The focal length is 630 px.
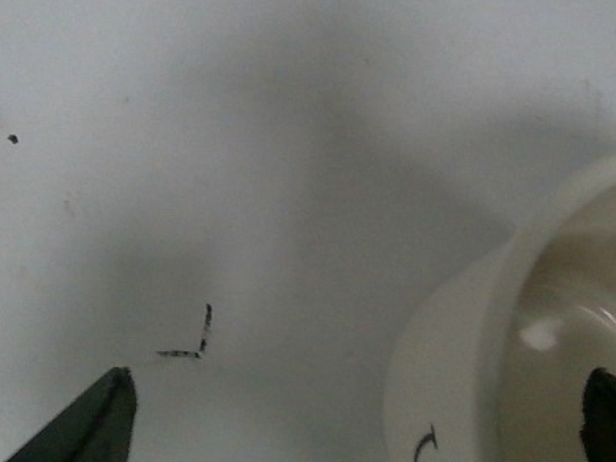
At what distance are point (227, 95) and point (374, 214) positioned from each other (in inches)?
2.31

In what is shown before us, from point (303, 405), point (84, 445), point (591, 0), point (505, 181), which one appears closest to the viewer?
point (84, 445)

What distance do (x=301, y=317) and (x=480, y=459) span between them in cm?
9.4

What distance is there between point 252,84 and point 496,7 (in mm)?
88

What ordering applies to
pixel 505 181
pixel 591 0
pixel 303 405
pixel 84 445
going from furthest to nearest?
pixel 591 0, pixel 505 181, pixel 303 405, pixel 84 445

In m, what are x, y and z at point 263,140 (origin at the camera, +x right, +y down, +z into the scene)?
(-0.014, -0.028, 0.193)

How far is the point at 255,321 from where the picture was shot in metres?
0.18

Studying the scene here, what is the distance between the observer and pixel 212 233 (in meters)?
0.18

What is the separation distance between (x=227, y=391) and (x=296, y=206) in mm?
57

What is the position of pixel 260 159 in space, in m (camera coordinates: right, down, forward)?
(-0.014, -0.022, 0.192)

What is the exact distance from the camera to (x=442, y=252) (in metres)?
0.19

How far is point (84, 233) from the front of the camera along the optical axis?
0.18 metres

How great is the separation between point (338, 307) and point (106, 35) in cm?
11.2

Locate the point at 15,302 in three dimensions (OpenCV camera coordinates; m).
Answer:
(-0.081, 0.020, 0.171)

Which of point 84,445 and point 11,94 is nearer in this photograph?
point 84,445

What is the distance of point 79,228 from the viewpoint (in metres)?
0.18

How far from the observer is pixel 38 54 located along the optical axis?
19.4cm

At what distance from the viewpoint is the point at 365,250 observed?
7.33 inches

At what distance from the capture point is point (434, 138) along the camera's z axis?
19.9 cm

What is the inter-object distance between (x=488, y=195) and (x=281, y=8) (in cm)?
9.0

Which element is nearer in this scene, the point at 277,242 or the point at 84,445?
the point at 84,445

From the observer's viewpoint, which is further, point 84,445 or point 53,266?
point 53,266

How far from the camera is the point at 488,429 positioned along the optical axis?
0.295 feet
